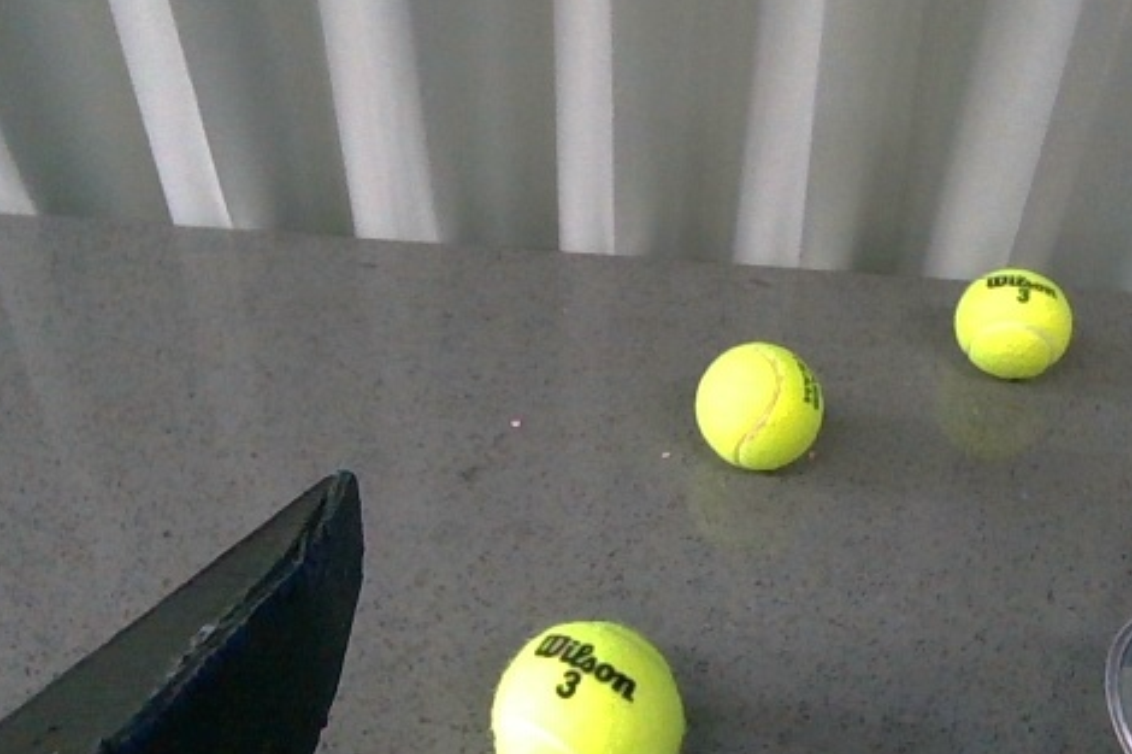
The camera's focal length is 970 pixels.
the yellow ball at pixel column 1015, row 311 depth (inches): 23
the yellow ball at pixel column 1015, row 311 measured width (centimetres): 7
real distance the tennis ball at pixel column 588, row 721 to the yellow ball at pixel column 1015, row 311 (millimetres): 375
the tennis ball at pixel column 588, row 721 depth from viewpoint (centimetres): 32
